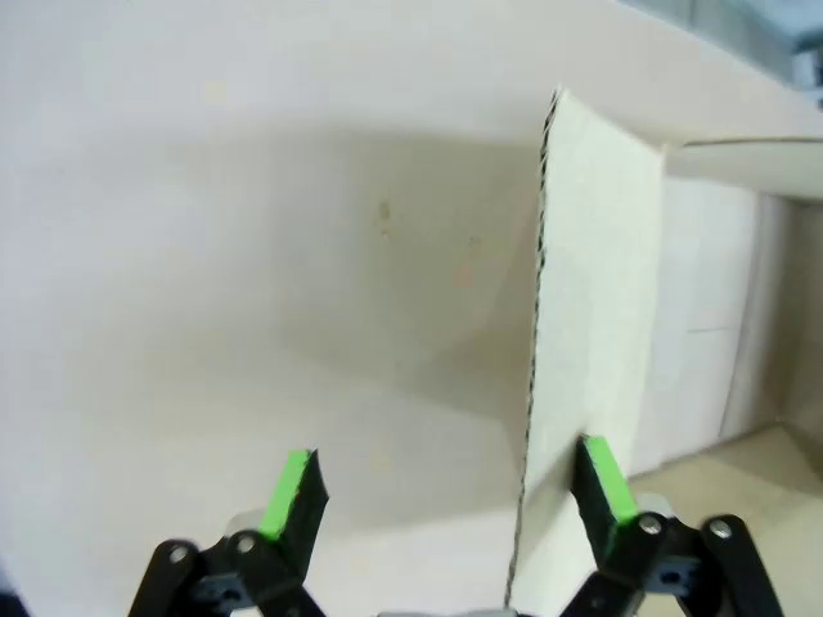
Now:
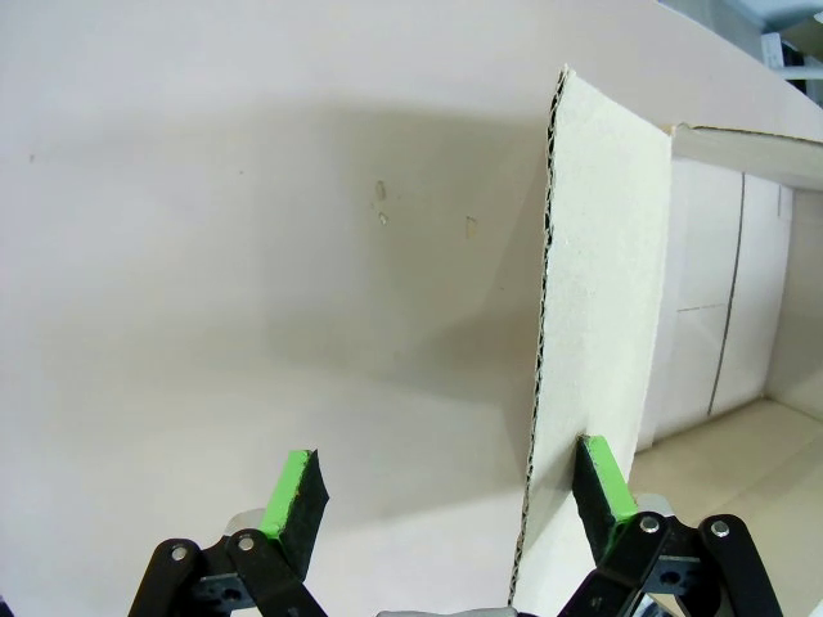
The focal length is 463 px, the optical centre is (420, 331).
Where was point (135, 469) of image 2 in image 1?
[151, 464]
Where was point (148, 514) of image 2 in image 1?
[161, 508]
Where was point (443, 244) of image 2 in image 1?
[446, 264]
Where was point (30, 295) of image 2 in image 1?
[61, 298]
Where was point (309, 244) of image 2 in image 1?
[318, 261]
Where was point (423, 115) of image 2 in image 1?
[427, 140]
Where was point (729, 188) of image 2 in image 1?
[740, 209]
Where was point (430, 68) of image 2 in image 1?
[434, 96]
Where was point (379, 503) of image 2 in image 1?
[382, 510]
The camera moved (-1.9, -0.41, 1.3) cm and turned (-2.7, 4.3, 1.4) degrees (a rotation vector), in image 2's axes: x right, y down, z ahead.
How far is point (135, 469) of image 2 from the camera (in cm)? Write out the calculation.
Same point in image 1: (151, 464)
Lens distortion: too large to triangulate
Depth by eye ≈ 22.9 cm
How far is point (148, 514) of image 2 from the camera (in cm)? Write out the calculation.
Same point in image 1: (161, 508)
Lens distortion: too large to triangulate
Depth by eye ≈ 23.8 cm
